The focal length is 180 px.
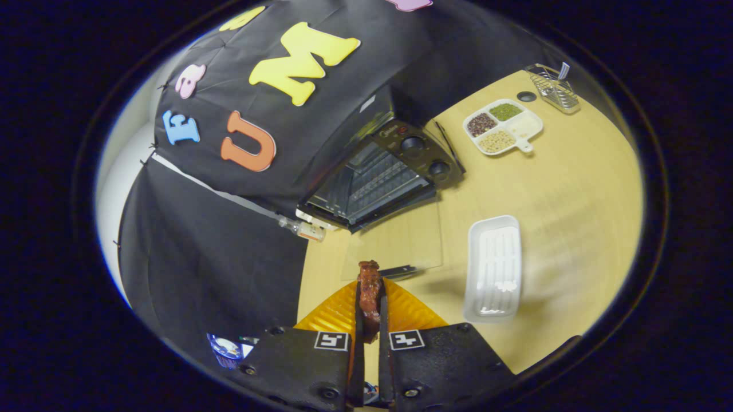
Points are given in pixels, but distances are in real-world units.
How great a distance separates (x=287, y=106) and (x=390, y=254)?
66.0 centimetres

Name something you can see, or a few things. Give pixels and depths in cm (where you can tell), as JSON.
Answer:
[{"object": "black toaster oven", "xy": [382, 171], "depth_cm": 48.2}, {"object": "wire rack", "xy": [552, 87]}, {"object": "small bottle", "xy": [303, 229], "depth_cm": 67.6}, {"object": "table", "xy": [572, 200]}, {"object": "white rectangular tray", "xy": [493, 266], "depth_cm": 20.1}]

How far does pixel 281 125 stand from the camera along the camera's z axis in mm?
584

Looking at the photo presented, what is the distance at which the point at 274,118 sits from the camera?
55.3 cm

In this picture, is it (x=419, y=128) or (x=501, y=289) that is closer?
(x=501, y=289)

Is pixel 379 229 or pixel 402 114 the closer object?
pixel 402 114

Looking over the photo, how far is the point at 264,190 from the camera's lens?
0.839m

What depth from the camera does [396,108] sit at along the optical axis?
0.775ft

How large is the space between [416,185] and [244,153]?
2.535 ft

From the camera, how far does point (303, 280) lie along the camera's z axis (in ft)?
2.435

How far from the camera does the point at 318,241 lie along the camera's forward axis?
725mm

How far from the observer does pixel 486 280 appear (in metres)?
0.198

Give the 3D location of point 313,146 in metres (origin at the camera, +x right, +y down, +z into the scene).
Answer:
(-0.232, -0.284, 0.671)

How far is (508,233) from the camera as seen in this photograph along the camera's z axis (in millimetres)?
208

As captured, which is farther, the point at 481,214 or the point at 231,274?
the point at 231,274

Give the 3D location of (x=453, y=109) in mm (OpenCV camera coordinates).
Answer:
(246, -340, 435)

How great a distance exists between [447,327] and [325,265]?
0.622 m

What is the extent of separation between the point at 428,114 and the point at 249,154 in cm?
76.7
